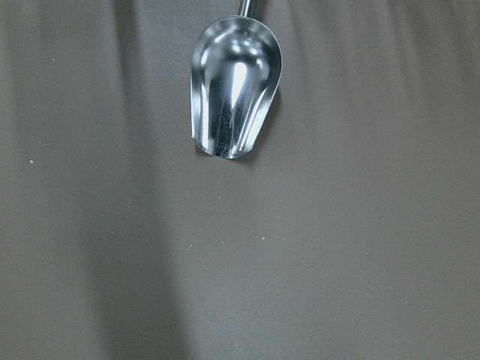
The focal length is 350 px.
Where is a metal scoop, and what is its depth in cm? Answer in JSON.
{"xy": [237, 54], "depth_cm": 37.1}
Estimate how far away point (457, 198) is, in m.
0.410
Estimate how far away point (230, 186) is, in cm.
39.5
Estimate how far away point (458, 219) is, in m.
0.408
